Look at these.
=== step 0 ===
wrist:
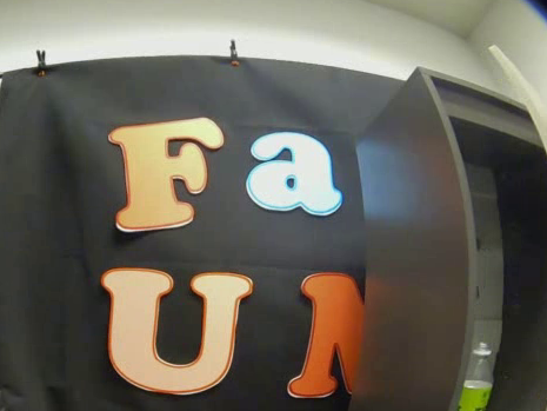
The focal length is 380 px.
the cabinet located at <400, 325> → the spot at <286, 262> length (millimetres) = 351
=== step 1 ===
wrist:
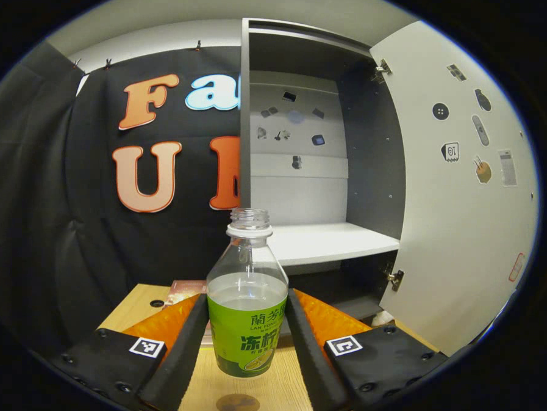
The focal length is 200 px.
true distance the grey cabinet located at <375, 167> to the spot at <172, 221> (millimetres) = 747
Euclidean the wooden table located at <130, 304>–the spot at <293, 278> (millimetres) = 618
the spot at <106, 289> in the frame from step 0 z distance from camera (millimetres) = 762
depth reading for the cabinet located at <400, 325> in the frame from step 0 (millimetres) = 568
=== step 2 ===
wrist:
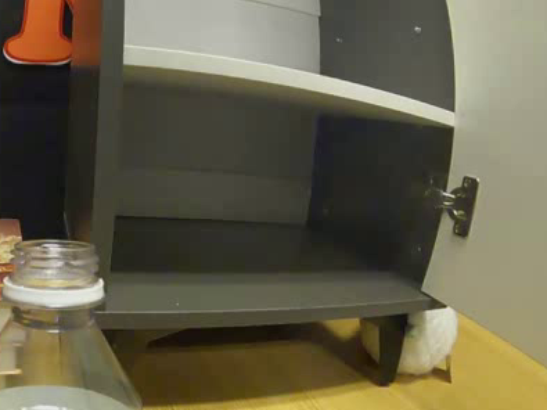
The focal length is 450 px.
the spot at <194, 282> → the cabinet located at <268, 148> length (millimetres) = 306
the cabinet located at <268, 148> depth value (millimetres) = 635
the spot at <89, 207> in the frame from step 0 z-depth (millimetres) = 812
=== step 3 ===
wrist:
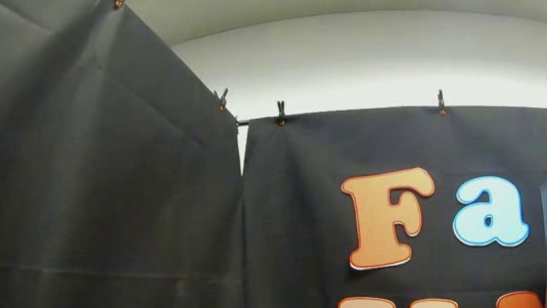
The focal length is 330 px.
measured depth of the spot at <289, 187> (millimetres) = 1048
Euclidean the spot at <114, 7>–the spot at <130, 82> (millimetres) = 200
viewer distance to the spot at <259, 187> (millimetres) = 1043
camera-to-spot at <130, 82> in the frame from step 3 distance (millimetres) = 602
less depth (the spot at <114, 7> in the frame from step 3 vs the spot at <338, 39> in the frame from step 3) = spot at <114, 7> in the frame from step 3
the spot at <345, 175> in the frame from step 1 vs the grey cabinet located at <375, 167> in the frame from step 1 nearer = grey cabinet located at <375, 167> in the frame from step 1
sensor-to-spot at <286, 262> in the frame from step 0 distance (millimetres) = 855
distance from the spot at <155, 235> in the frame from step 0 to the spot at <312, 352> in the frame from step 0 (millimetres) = 469
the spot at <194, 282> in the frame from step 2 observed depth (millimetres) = 385
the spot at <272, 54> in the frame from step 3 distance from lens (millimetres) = 2180
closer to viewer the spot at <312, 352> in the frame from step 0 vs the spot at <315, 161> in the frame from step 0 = spot at <312, 352> in the frame from step 0
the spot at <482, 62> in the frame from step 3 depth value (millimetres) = 1560
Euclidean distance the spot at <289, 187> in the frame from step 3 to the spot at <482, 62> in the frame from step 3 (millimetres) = 1464
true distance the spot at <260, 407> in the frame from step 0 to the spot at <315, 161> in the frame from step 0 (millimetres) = 674
